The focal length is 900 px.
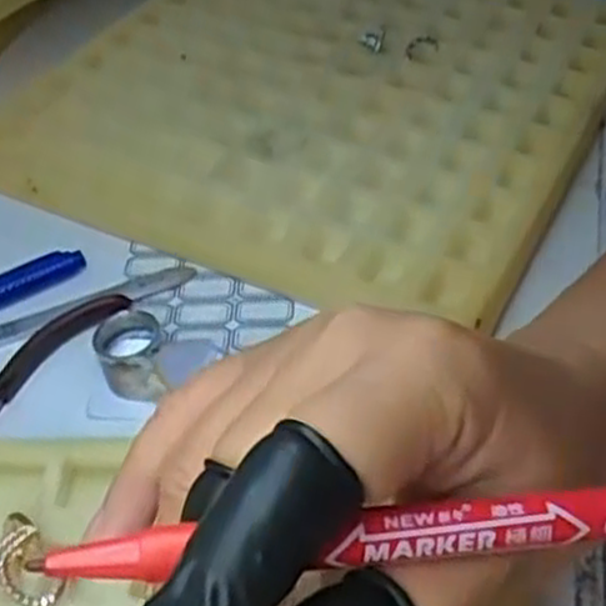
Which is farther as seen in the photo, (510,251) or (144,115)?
(144,115)

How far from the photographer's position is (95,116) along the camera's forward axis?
416mm

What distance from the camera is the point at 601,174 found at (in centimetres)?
39.2

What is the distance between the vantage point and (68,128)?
0.412m

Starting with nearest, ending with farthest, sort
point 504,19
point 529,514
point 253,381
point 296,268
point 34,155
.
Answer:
point 529,514
point 253,381
point 296,268
point 34,155
point 504,19

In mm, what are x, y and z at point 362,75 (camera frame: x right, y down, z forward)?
(30, -112, 432)

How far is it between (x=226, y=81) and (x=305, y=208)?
0.111 metres

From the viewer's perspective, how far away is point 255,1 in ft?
1.598

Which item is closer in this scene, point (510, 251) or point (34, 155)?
point (510, 251)

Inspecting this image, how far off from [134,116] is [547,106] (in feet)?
0.632

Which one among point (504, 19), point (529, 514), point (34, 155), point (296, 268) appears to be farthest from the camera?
point (504, 19)

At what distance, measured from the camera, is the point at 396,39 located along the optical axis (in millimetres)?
455

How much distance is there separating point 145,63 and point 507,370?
13.11 inches

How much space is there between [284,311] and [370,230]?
0.046 metres

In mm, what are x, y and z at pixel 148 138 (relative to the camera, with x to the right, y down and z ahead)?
(-71, -76, 407)

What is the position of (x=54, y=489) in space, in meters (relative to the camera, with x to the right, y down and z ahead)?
(-0.072, 0.054, 0.269)

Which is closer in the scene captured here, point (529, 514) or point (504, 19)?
point (529, 514)

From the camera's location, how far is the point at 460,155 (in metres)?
0.381

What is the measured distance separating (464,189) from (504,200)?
17 millimetres

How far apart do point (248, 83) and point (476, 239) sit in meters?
0.153

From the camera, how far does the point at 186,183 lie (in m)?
0.382

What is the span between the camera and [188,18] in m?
0.481

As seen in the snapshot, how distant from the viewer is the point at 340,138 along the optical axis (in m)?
0.394
